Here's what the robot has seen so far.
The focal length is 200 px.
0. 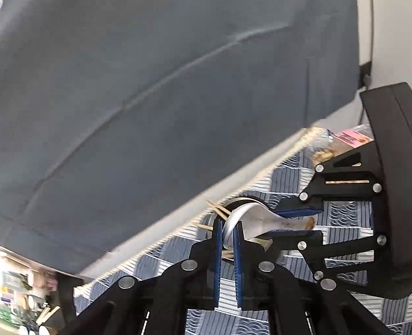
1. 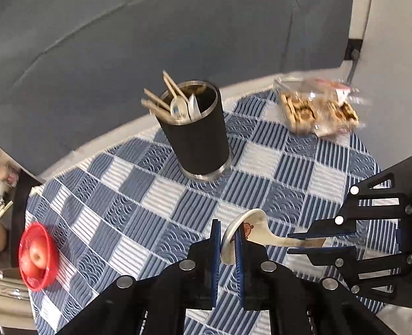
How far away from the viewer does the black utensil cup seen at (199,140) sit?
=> ~312 millimetres
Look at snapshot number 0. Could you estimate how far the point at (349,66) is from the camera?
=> ~401 millimetres
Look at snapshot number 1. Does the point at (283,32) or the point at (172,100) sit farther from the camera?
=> The point at (283,32)
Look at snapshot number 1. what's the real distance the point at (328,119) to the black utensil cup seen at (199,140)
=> ~299 millimetres
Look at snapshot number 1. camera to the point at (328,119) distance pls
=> ~382 millimetres
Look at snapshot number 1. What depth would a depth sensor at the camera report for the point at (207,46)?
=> ~411 millimetres
